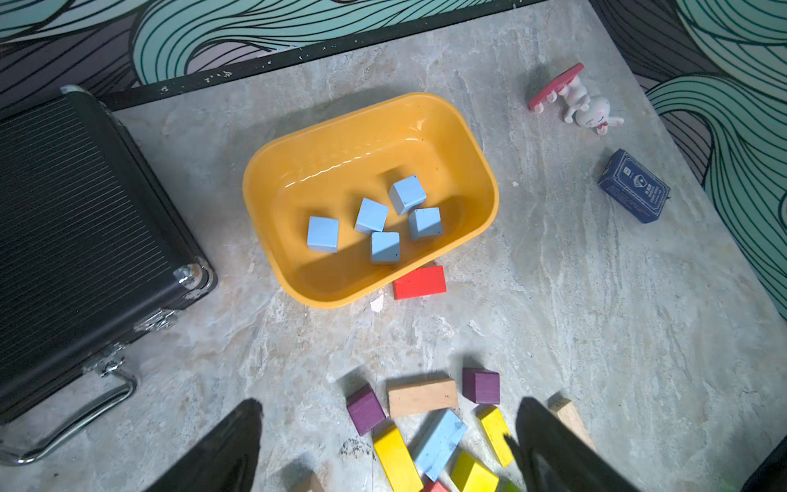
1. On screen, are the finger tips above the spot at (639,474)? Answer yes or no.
Yes.
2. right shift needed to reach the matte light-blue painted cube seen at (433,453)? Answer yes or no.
Yes.
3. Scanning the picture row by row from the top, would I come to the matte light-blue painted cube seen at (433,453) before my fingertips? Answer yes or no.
No.
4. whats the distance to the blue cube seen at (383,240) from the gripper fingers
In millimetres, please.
215 mm.
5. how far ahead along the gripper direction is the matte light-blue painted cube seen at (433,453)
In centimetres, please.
10.2 cm.
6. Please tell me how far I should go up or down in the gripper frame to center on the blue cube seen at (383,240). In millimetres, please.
Down 38 mm.
